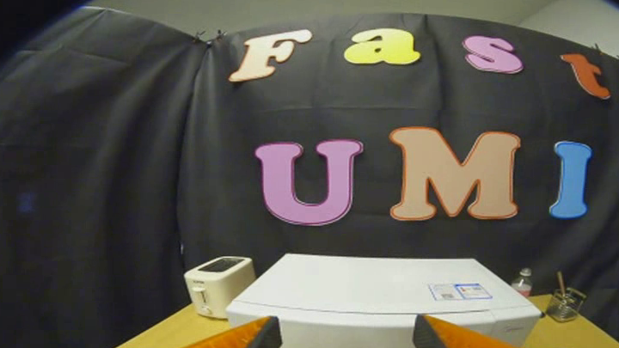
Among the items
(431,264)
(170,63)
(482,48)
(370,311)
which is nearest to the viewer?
(370,311)

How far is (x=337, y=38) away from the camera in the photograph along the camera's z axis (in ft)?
2.58

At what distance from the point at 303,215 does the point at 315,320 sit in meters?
0.48

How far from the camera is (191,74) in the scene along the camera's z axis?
2.981ft

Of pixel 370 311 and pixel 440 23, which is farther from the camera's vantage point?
pixel 440 23

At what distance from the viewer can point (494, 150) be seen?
602mm

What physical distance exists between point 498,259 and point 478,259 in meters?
0.06

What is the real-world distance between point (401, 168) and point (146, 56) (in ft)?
2.98

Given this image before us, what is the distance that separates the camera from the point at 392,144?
2.242 ft

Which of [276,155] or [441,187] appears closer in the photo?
[441,187]

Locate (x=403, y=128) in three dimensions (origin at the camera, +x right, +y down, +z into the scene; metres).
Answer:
(0.239, -0.141, 0.679)

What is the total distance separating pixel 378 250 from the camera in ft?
2.17

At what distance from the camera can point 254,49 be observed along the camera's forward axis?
33.71 inches

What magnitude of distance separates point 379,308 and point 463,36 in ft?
2.93

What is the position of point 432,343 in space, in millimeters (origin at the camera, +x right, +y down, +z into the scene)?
(56, 89, 96)

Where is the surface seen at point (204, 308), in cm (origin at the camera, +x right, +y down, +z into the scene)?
(-27.6, 36.1, 57.3)

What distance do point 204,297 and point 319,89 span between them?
2.309 feet

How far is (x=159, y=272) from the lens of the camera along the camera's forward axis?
0.74 metres

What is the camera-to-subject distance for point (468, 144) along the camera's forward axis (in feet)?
2.06

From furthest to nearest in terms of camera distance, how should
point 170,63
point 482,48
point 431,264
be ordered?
point 170,63 > point 482,48 > point 431,264

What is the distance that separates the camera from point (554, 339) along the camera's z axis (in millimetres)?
334

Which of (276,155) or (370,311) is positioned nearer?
(370,311)

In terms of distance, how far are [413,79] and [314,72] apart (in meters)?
0.29
